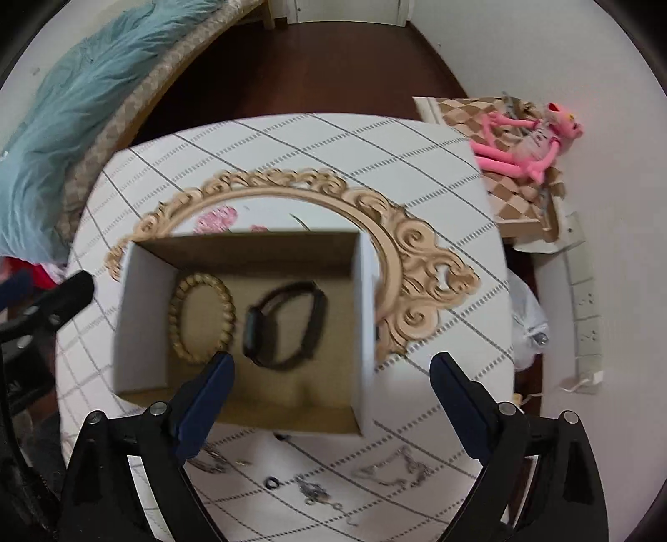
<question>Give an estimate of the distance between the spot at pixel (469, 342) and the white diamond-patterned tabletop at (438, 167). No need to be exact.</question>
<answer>19 cm</answer>
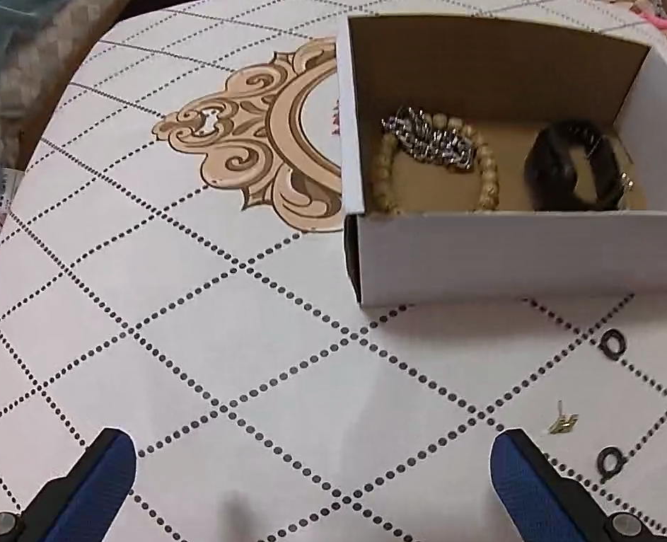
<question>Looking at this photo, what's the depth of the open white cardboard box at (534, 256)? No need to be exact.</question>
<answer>15 cm</answer>
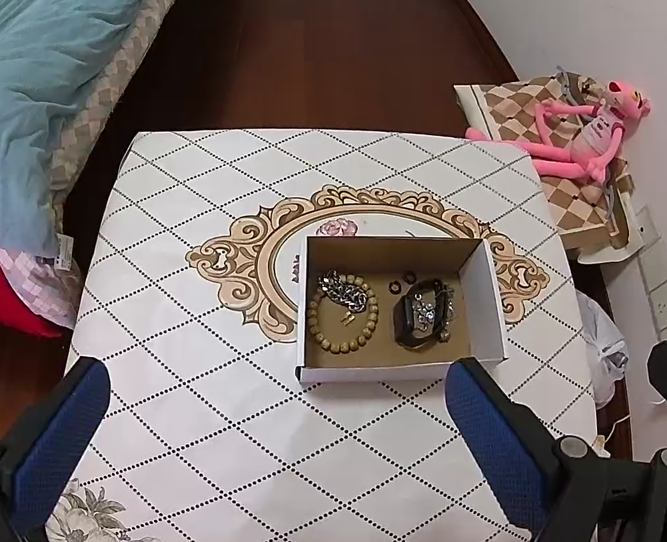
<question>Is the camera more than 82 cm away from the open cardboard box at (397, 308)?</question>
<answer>No</answer>
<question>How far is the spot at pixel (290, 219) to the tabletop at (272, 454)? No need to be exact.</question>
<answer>25 cm</answer>
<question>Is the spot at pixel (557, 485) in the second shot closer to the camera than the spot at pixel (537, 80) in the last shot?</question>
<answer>Yes</answer>
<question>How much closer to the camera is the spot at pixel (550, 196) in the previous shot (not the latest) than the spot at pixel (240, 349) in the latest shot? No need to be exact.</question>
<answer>19 cm</answer>
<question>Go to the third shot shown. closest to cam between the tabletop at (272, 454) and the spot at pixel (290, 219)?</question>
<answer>The tabletop at (272, 454)</answer>
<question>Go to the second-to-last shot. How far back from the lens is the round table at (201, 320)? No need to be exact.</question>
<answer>19 cm</answer>
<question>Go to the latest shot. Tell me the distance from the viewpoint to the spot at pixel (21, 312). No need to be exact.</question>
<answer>52 cm</answer>
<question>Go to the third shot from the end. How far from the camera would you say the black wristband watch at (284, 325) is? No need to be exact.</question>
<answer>20 cm</answer>
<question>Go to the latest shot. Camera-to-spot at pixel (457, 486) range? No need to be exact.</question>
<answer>34 cm</answer>
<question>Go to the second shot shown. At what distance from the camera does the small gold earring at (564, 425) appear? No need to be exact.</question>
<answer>16 cm</answer>
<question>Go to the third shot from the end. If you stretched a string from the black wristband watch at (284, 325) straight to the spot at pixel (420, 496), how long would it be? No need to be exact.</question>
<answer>20 cm</answer>
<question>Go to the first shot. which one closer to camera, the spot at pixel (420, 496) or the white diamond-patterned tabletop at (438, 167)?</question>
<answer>The spot at pixel (420, 496)</answer>
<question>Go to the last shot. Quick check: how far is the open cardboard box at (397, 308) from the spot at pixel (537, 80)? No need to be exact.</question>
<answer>87 cm</answer>
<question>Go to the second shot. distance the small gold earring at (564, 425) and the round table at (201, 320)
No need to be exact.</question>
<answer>17 cm</answer>
